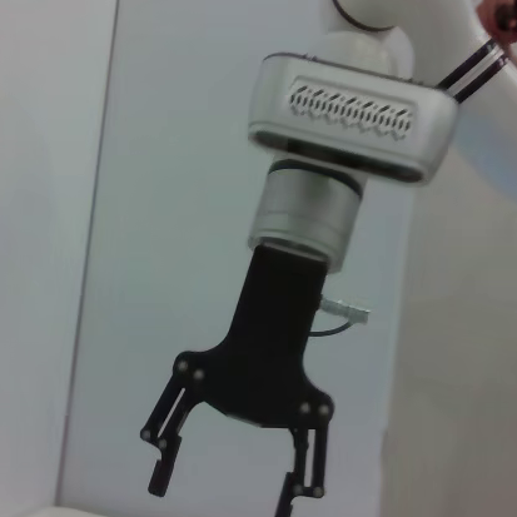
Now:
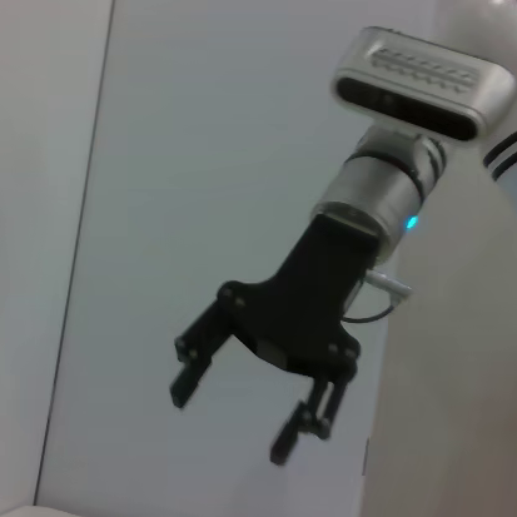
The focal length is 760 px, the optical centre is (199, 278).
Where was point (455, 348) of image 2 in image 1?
[468, 341]
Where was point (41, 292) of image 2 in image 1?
[56, 290]
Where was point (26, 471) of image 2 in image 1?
[46, 469]
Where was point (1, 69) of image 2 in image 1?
[12, 69]
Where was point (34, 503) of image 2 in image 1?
[56, 502]
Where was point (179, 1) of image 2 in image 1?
out of view
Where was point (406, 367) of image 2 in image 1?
[420, 361]
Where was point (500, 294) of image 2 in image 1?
[512, 286]
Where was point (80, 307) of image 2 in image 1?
[95, 305]
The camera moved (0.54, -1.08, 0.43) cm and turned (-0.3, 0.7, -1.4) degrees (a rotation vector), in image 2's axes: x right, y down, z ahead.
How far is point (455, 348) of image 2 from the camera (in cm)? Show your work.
In image 1: (468, 341)
Lens distortion: small
Without the rotation = (468, 341) rotated by (0.3, -0.7, 1.4) degrees = (456, 343)
Disparity in y = 343 - 348 = -5 px, too small to triangulate
Estimated depth: about 174.3 cm
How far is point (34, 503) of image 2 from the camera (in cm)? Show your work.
In image 1: (56, 502)
Lens distortion: small
Without the rotation = (56, 502) rotated by (0.3, -0.7, 1.4) degrees = (41, 495)
Disparity in y = 495 - 503 = -8 px, too small to triangulate
Estimated depth: about 96.3 cm
